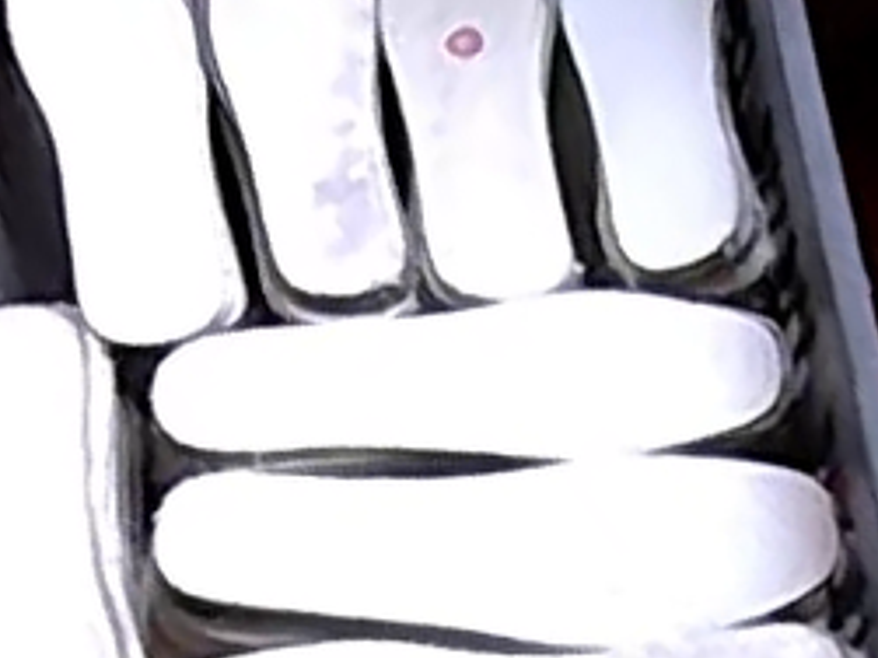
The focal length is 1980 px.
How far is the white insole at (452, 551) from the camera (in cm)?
66.8
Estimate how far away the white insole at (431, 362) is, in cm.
71.4
